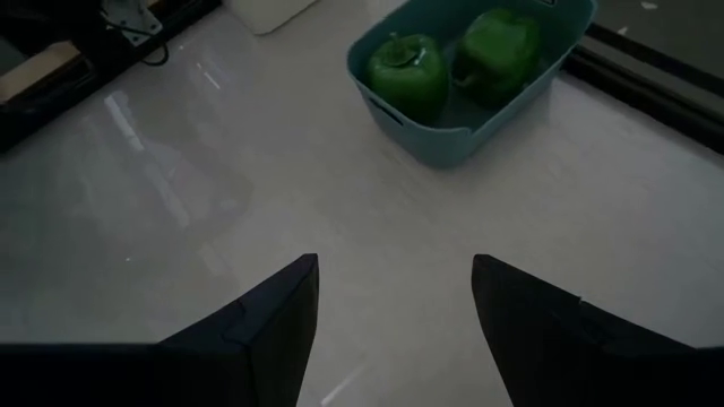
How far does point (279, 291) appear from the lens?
0.079 metres

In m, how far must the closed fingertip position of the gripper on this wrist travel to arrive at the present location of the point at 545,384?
0.048

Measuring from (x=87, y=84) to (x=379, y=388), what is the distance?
550 mm

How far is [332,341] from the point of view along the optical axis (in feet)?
1.002

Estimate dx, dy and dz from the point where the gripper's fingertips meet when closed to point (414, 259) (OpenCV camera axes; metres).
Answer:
(0.032, 0.028, 0.215)

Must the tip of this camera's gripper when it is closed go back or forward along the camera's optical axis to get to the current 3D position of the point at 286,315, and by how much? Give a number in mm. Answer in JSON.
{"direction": "back", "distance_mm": 35}

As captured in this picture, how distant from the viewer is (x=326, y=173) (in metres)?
0.382

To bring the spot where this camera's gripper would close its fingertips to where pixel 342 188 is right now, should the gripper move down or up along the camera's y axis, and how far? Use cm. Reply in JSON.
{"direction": "up", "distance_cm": 3.6}

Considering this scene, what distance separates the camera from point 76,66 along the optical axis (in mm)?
524

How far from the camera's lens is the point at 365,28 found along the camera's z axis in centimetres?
47.2

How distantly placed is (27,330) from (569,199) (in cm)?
53.3

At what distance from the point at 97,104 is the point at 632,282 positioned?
2.120 ft

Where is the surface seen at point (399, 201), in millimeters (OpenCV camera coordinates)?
(33, -4, 353)

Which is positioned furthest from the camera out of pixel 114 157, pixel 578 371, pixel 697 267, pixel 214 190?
pixel 114 157

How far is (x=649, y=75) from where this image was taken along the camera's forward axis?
34.3cm

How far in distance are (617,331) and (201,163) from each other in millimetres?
431

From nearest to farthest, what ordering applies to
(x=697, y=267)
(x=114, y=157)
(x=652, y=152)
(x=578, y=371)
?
(x=578, y=371) < (x=697, y=267) < (x=652, y=152) < (x=114, y=157)

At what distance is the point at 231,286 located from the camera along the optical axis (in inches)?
13.59

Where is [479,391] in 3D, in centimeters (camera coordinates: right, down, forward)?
(8.3, 13.6, 26.9)

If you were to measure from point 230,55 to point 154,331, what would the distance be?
0.357m

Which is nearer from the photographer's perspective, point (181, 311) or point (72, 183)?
point (181, 311)

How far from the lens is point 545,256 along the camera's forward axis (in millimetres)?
304

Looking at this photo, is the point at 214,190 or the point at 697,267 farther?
the point at 214,190

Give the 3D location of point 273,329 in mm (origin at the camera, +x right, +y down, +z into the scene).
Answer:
(-17, 23, 68)

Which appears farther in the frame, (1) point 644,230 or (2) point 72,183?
(2) point 72,183

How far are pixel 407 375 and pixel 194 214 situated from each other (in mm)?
269

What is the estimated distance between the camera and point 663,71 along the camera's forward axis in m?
0.343
